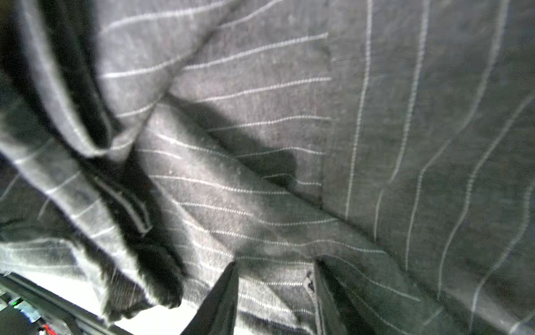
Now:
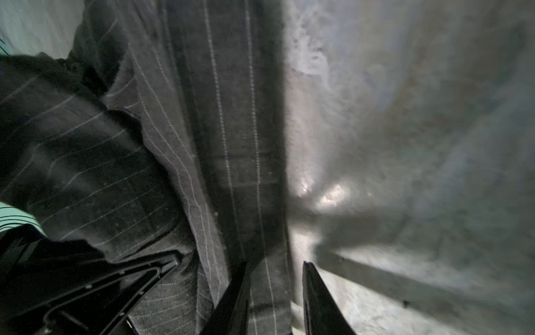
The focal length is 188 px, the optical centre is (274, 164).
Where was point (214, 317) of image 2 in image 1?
on the gripper
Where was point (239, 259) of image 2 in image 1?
moved
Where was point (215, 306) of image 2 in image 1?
on the gripper
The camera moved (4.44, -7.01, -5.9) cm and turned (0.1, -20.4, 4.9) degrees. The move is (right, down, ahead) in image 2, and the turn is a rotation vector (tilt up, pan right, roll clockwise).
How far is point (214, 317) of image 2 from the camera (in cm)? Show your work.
Match in image 1: it moves with the camera, so can't triangulate
Depth ≈ 6.1 cm
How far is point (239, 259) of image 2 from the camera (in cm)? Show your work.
Match in image 1: it moved, so can't triangulate
Depth ≈ 9.3 cm
